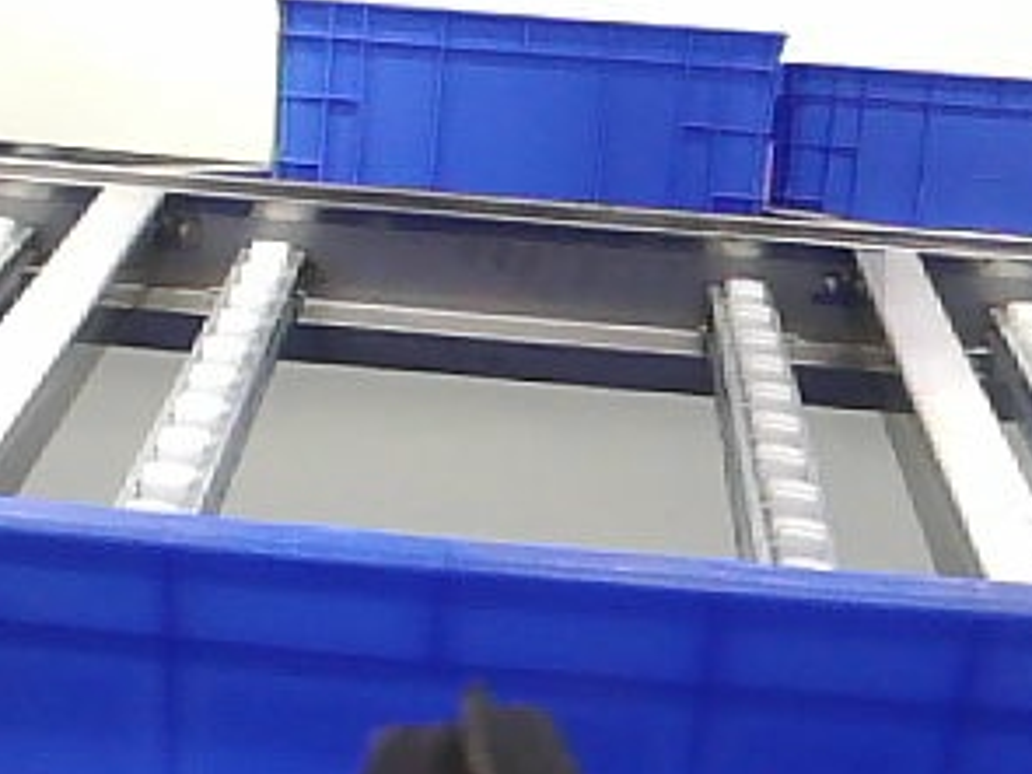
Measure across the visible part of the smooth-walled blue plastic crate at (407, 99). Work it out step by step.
Actual size ~ 38.8 cm
Edges: (282, 87), (766, 125)
Apparent size = sqrt((766 - 282)**2 + (125 - 87)**2) = 485 px
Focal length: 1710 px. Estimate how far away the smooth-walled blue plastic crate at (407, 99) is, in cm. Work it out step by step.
Depth = focal length * actual size / apparent size = 1710 * 38.8 / 485 = 136.8 cm
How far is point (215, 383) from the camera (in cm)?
88.2
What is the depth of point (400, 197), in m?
1.067
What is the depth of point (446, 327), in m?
1.057
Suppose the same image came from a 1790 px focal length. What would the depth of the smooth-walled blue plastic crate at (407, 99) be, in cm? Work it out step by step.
Depth = focal length * actual size / apparent size = 1790 * 38.8 / 485 = 143.2 cm
